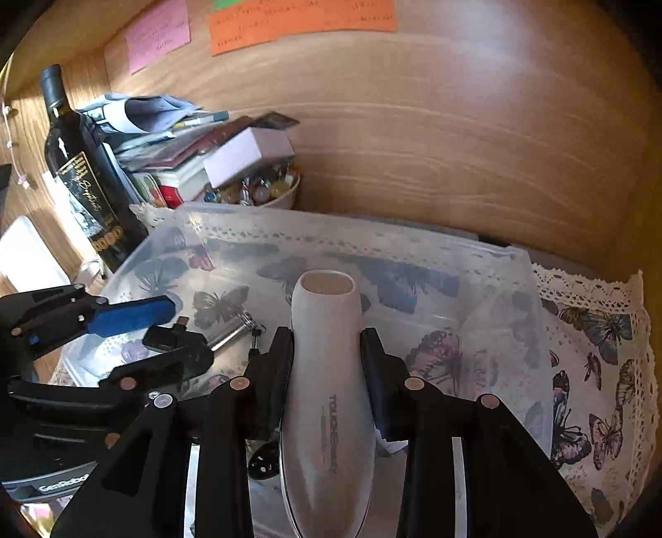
What distance is the silver metal cylinder at <229, 331> from the camera at?
A: 174 millimeters
B: 90 millimeters
A: 174 millimeters

Straight-line distance, the surface at <330, 387> to the silver metal cylinder at <229, 331>?
A: 113 millimeters
B: 241 millimeters
A: 113 millimeters

Tell me the distance from the camera to the surface at <402, 417>.
A: 119 millimeters
B: 67 millimeters
B: 67 millimeters

